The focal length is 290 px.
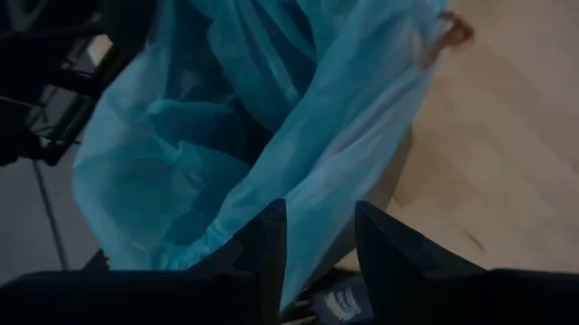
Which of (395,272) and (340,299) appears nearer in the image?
(395,272)

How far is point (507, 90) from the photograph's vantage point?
411mm

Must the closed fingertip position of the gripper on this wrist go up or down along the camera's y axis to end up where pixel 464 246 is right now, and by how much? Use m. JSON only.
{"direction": "down", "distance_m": 0.093}

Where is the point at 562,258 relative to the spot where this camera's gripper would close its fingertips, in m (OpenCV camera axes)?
(0.303, 0.093, 0.227)

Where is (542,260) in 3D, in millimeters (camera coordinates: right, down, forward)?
(298, 117, 345)

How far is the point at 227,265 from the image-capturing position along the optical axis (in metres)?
0.06

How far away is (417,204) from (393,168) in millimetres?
65

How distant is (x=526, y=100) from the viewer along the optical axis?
397 millimetres

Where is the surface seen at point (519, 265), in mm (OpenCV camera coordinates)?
(278, 127, 354)

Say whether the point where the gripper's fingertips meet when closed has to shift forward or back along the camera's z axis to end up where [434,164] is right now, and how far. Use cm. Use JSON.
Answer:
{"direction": "forward", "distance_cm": 32.7}

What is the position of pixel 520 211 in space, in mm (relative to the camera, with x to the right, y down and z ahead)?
(290, 62, 367)

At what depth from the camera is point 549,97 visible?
384mm

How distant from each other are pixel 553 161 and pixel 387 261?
42.0 centimetres

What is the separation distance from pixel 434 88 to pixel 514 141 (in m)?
0.14

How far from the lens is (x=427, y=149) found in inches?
17.63

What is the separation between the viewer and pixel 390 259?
7.4cm

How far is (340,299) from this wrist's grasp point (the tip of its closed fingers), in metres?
0.37

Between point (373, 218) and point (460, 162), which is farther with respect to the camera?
point (460, 162)

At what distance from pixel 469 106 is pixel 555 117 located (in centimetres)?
10.0

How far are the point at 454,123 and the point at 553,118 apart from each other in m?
0.11

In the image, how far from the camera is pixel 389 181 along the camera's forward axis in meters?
0.45

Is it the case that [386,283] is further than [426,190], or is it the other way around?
[426,190]

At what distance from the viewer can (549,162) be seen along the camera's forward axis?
0.37 metres

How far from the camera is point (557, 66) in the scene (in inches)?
15.32

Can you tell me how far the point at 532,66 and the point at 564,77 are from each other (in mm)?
40
